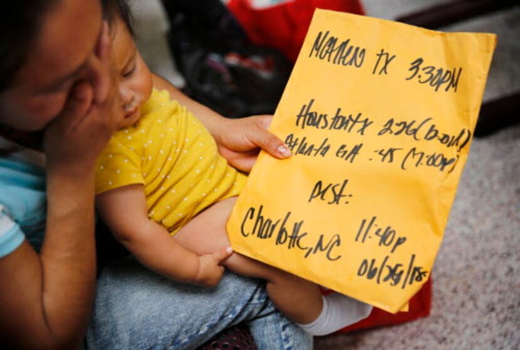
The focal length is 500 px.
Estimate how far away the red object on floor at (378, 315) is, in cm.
100.8
